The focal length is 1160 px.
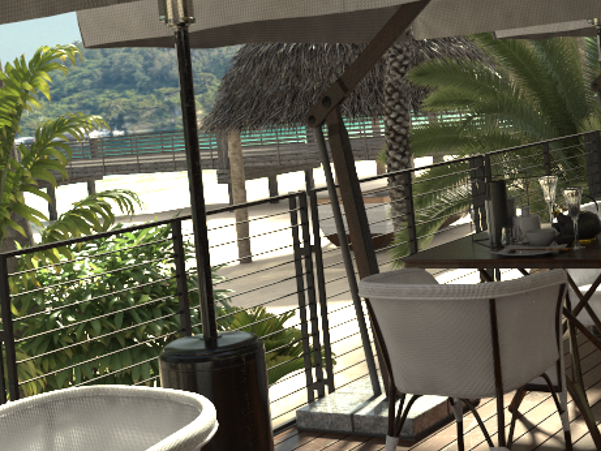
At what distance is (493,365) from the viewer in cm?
368

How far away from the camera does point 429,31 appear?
19.9 feet

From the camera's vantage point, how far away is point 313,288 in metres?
5.25

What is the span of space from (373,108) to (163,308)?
12.5 meters

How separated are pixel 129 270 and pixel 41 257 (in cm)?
121

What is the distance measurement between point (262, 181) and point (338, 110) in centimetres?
5292

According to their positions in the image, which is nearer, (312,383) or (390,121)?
(312,383)

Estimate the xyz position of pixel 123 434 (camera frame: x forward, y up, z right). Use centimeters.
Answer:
(269, -46, -39)

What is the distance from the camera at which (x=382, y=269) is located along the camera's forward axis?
889 inches

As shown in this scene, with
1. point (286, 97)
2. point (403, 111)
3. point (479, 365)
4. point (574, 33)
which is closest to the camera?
point (479, 365)

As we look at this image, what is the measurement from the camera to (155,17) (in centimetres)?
401

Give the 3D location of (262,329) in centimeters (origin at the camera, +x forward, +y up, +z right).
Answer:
(1097, -95, -34)

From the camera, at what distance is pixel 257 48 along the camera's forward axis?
80.5 feet

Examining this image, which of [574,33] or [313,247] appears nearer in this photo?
[313,247]

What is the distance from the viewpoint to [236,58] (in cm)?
2546

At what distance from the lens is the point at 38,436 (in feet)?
8.96

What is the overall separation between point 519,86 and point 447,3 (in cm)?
864

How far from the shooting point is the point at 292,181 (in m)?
55.7

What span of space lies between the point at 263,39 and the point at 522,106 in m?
8.58

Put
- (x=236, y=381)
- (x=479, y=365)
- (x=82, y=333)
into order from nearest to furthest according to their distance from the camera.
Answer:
1. (x=236, y=381)
2. (x=479, y=365)
3. (x=82, y=333)

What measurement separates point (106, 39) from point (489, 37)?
36.2 ft

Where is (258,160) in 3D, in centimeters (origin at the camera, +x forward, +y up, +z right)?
(3848, 215, -137)
